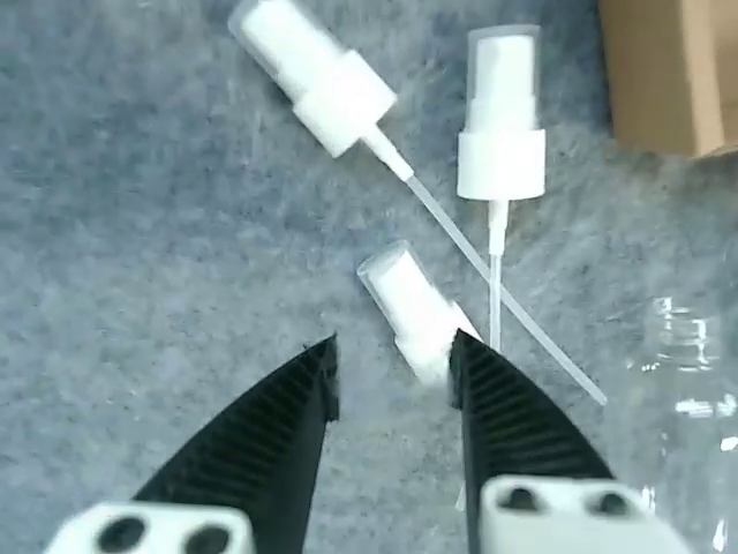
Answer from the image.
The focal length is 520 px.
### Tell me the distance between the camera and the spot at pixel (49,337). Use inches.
6.8

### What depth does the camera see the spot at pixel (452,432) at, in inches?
7.2

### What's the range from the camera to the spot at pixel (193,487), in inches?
3.3

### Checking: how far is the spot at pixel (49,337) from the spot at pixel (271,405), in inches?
4.3

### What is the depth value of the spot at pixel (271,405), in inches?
4.2

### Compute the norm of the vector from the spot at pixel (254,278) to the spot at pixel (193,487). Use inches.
3.4

